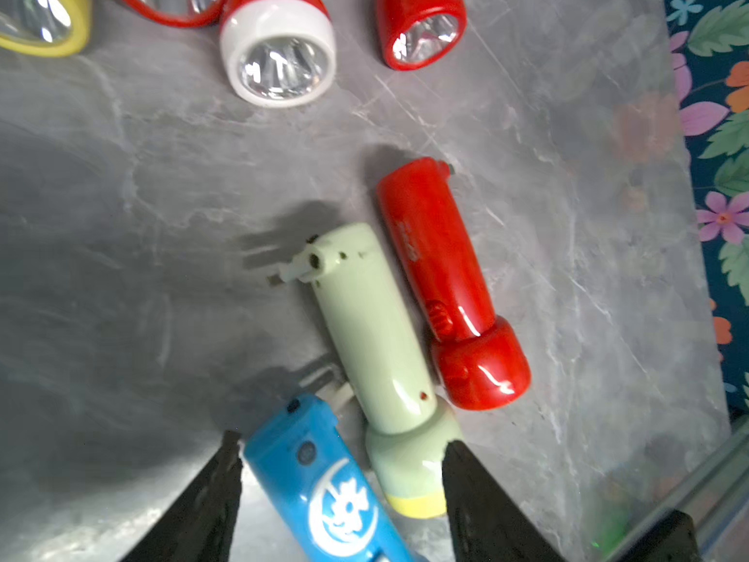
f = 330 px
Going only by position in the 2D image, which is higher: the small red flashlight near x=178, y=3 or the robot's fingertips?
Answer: The small red flashlight near x=178, y=3 is higher in the 2D image.
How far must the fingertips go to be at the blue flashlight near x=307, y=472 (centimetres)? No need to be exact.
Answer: Close to 4 centimetres.
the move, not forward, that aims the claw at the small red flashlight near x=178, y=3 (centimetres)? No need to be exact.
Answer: Jog 7 centimetres left and 12 centimetres up.
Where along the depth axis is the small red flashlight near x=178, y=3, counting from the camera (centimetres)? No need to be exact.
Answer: 13 centimetres.
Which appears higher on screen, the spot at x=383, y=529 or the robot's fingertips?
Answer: In the camera image, the robot's fingertips appear higher than the spot at x=383, y=529.
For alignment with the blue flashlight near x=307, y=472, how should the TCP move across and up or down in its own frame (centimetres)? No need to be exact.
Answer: The gripper should go 2 centimetres left and 3 centimetres down.
